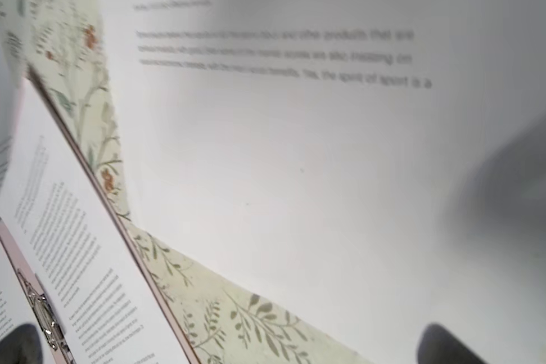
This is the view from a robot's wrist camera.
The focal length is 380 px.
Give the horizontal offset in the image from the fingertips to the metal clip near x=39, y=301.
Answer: Something like 0.208 m left.
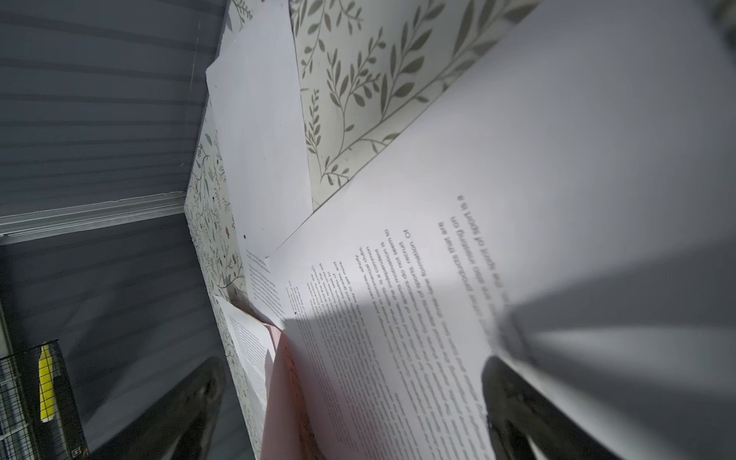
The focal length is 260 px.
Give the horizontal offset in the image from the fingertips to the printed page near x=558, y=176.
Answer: Something like 0.061 m right.
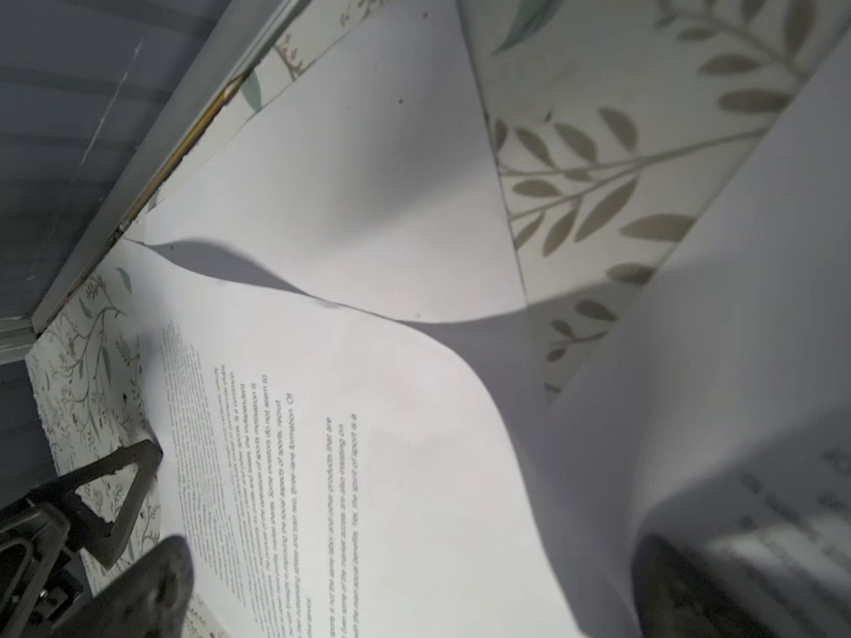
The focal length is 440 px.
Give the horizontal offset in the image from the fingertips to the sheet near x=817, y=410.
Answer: Something like 0.066 m right.
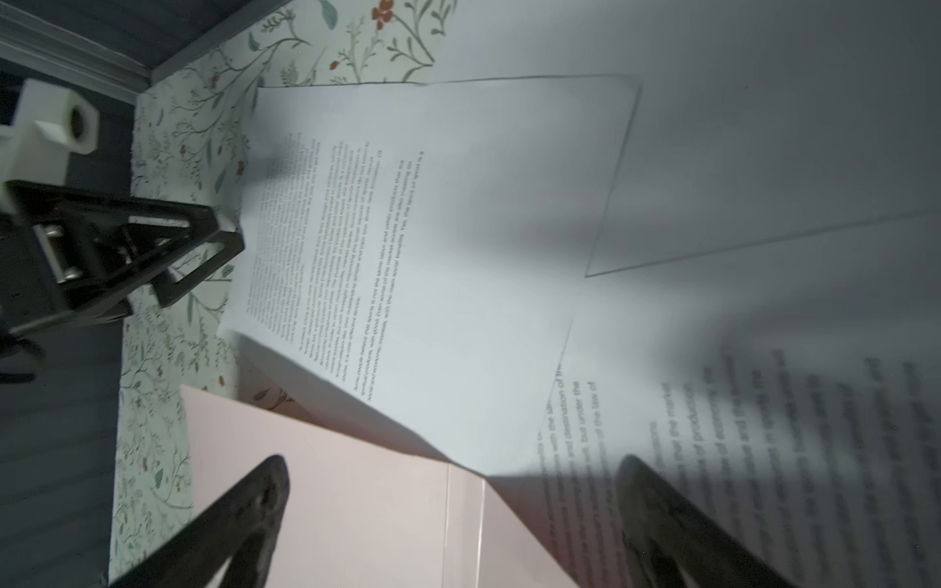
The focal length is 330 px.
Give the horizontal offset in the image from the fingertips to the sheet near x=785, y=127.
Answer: Something like 0.107 m right.
